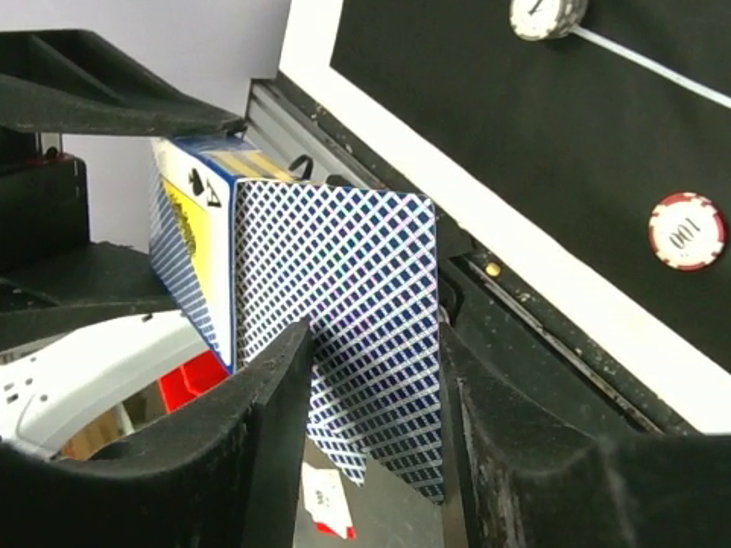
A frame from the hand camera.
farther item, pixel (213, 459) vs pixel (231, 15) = pixel (231, 15)
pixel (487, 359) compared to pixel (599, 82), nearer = pixel (599, 82)
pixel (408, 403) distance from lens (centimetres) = 13.1
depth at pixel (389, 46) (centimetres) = 49.5
